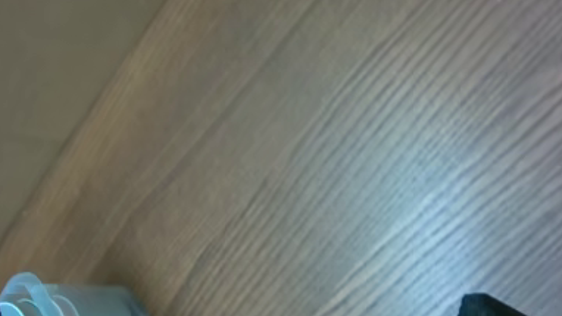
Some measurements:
What depth does the camera see the point at x=271, y=288 at? (in millimeters) Just the number.
Answer: 460
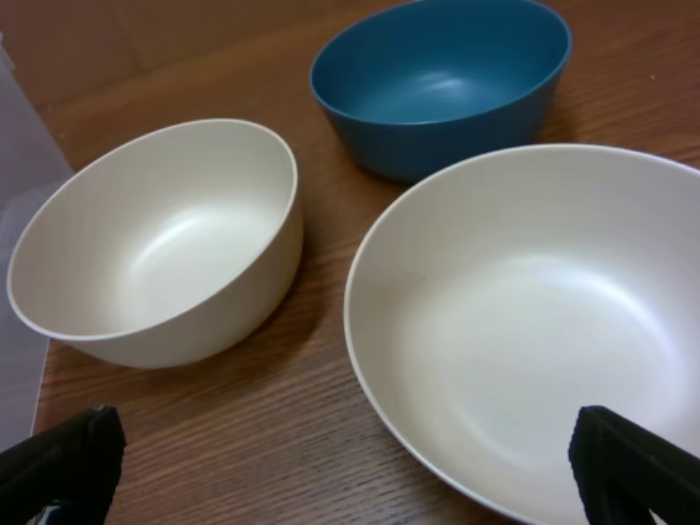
What depth does the camera see the point at x=633, y=318 at? (in millimeters) Just the number.
Answer: 231
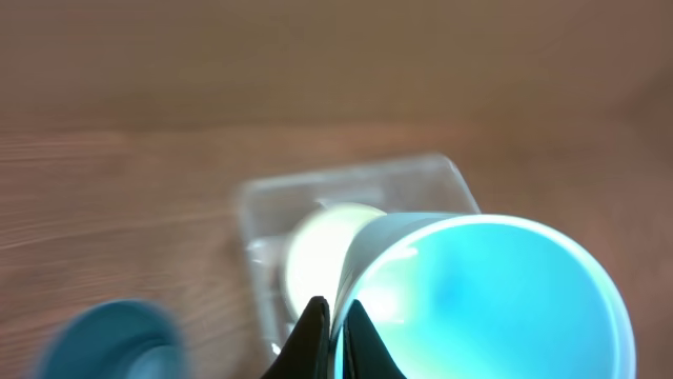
What depth does the camera see the point at x=340, y=125 at? (in millimeters) Just the number.
Answer: 611
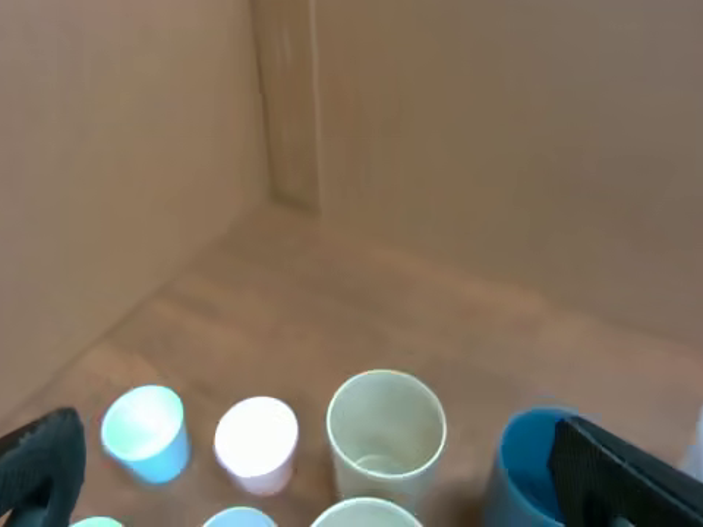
What depth does the camera see the point at x=132, y=334 at? (in millimeters) Just the number.
Answer: 635
